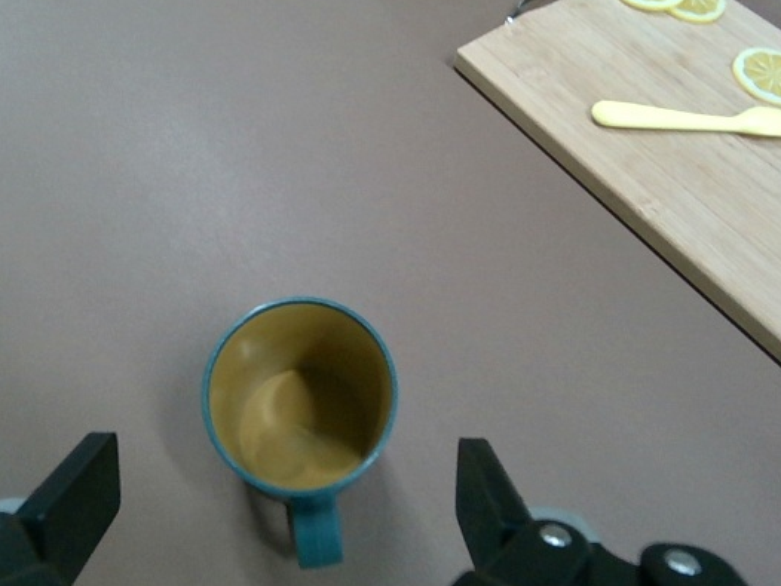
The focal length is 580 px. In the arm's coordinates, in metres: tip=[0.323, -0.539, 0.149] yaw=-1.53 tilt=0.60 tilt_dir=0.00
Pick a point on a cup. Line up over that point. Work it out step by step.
Cup: at (299, 386)
Where the gripper would land: (295, 494)
Offset right in the image: about -0.001 m
Offset up in the image: about 0.069 m
Image right, in the arm's axes = (cos(yaw), sin(yaw)) = (cos(-1.53), sin(-1.53)) = (0.041, -0.999)
Image up, in the arm's axes = (-sin(yaw), cos(yaw)) = (0.999, 0.041)
Move = offset right * image right + offset up * image up = -0.001 * (0.041, -0.999) + 0.069 * (0.999, 0.041) = (0.069, 0.004) m
New position = tip + move = (0.323, -0.539) + (0.069, 0.004) = (0.392, -0.535) m
Distance to move = sqrt(0.069^2 + 0.004^2) = 0.069 m
Lined up to begin with (within 0.02 m)? 0.069 >= 0.02, so no
